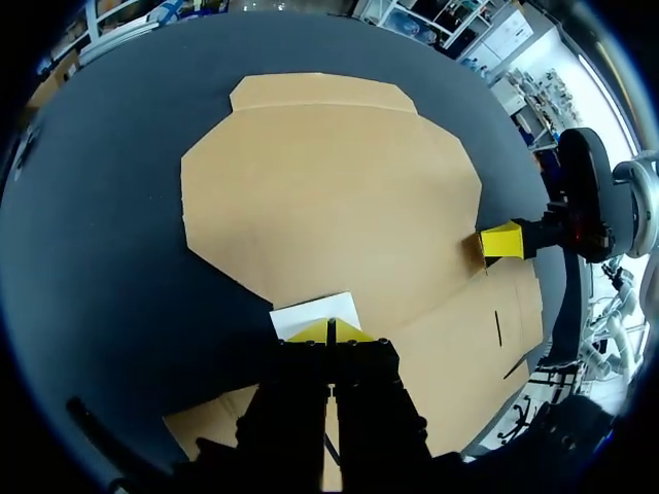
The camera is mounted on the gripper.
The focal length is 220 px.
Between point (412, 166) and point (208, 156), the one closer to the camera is point (208, 156).
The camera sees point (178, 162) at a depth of 10.8 cm.
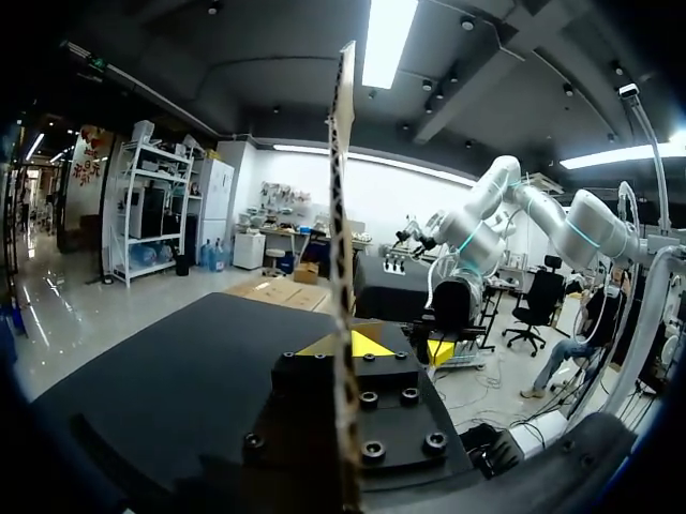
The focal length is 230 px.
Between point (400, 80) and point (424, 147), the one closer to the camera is point (400, 80).
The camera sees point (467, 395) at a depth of 125.2 cm.
